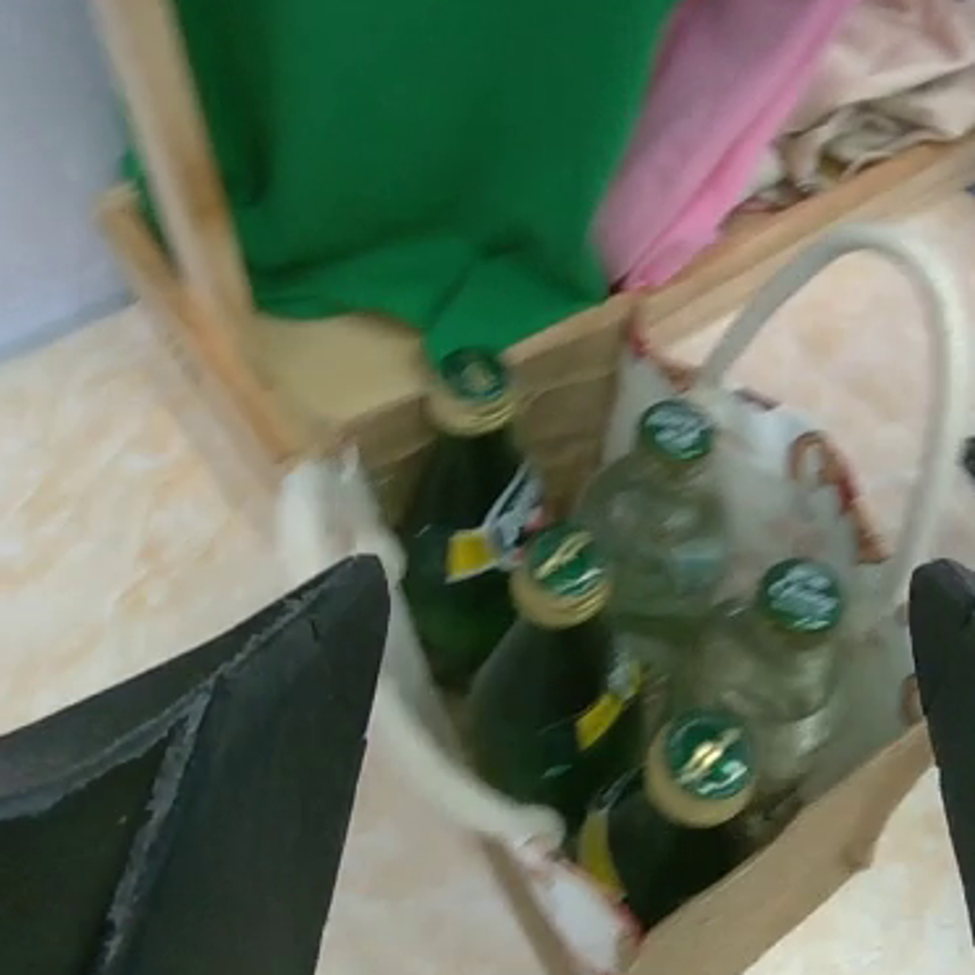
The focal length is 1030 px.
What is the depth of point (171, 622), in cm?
46.8
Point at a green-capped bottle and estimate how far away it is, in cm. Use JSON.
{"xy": [475, 512], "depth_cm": 36.6}
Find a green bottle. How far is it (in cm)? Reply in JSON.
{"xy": [556, 695], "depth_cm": 33.0}
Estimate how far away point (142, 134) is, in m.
0.437
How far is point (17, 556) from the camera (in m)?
0.479
